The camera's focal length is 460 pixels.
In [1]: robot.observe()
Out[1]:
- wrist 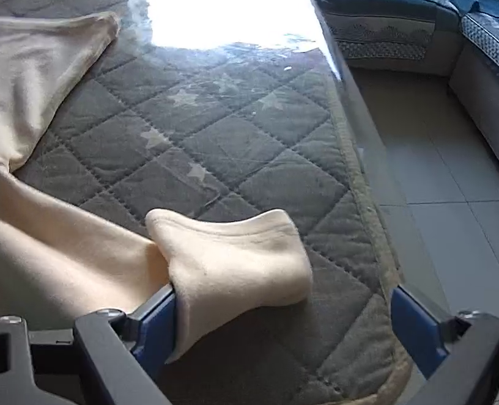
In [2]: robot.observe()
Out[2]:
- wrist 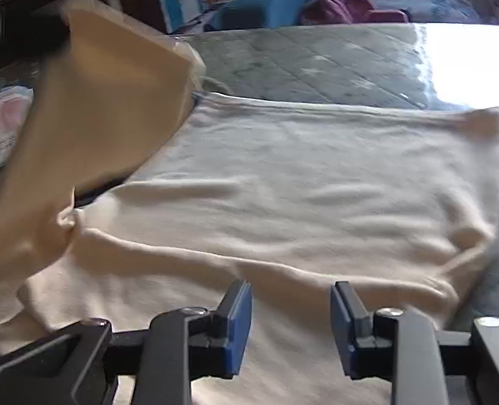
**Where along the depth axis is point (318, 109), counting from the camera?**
15.7 inches.

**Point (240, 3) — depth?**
54.8 inches.

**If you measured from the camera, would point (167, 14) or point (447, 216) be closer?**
Point (447, 216).

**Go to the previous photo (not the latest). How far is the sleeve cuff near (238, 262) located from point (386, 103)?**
59.2 inches.

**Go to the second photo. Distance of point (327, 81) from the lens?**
18.1 inches.

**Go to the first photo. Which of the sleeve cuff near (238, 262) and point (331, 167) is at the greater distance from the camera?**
Point (331, 167).

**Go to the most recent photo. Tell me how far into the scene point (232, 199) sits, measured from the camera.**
12.4 inches.

